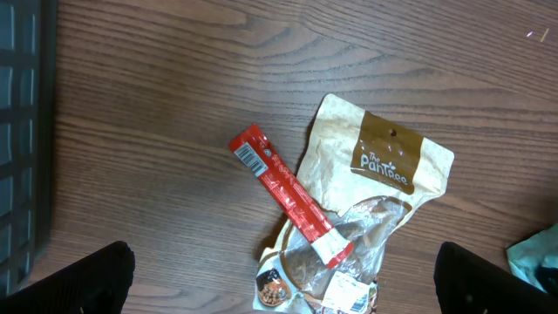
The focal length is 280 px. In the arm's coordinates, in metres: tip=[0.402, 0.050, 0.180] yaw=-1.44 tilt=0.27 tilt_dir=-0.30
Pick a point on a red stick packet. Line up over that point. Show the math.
Red stick packet: pixel (250, 146)
Spot straight below the gripper: (257, 153)
Offset right in the picture ≈ -0.007 m
Offset up in the picture ≈ 0.007 m
Picture right, in the arm's axes = (cos(yaw), sin(yaw)) = (cos(-1.44), sin(-1.44)) = (0.130, -0.991)
Picture up, in the arm's axes = (-sin(yaw), cos(yaw)) = (0.991, 0.130)
Move = offset right × picture right + offset up × picture up = -0.007 × (0.130, -0.991) + 0.007 × (0.991, 0.130) = (0.006, 0.008) m
Target = tip + move = (0.402, 0.050) + (0.006, 0.008) = (0.408, 0.058) m
Length of the move = √(0.006² + 0.008²) = 0.010 m
Lined up before the move (within 0.02 m)? 0.010 < 0.02, so yes
